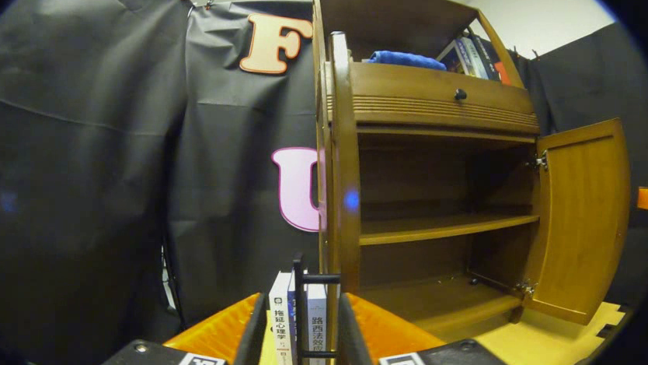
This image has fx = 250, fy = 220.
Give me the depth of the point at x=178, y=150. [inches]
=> Approximately 21.3in.
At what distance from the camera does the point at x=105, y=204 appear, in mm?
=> Approximately 308mm.
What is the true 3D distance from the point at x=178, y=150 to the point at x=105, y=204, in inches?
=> My estimate is 10.6in.
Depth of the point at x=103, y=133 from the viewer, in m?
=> The camera is 0.304m from the point at x=103, y=133.
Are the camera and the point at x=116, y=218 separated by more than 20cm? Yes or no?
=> Yes.
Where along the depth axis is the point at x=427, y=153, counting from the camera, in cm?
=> 75.1cm, roughly.
